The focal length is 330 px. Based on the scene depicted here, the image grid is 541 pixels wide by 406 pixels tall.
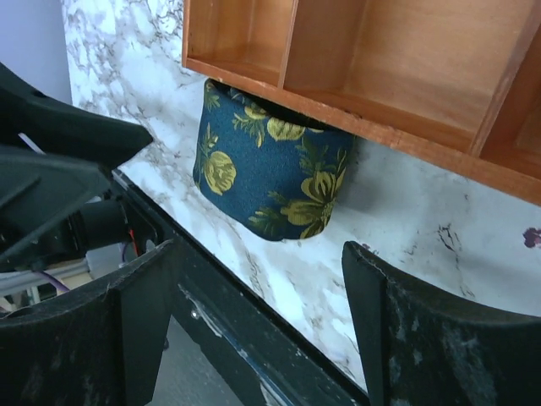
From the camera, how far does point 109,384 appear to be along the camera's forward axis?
0.279ft

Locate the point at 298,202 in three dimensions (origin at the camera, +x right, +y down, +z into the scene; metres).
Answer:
(0.012, -0.001, 0.155)

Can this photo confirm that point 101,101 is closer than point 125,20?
No

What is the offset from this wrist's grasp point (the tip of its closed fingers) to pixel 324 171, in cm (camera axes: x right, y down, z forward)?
(2.9, -3.5, 0.0)

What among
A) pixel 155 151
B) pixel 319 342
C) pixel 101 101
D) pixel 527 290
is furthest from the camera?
pixel 101 101

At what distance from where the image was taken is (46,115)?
0.209 m

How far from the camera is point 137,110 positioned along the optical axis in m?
0.381

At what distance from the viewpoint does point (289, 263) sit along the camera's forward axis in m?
0.243

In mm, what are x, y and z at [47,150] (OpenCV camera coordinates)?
(-154, -37, 223)

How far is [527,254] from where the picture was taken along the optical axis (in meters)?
0.134

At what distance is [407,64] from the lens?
0.501ft

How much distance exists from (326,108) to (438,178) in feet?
0.211

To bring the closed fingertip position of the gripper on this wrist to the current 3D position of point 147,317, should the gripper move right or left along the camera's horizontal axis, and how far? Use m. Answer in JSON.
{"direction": "left", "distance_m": 0.036}

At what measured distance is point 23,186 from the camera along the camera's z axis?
0.170 m

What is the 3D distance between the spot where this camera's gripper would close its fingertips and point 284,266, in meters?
0.103

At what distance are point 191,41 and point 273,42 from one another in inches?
1.98

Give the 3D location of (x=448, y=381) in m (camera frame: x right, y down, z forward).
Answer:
(0.033, 0.033, 0.061)

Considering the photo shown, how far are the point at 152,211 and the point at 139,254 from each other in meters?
0.088

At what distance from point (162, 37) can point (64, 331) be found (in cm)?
30.6

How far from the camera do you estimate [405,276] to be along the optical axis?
99 millimetres

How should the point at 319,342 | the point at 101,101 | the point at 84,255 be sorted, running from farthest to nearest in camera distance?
1. the point at 101,101
2. the point at 84,255
3. the point at 319,342

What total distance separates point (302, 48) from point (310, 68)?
1.1 cm

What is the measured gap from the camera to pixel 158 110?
0.343 metres

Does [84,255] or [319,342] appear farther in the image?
[84,255]

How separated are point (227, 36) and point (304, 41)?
0.273ft

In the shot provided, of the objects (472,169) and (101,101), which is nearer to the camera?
(472,169)

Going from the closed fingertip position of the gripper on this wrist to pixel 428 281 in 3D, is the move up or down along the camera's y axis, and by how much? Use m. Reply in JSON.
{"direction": "down", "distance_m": 0.019}
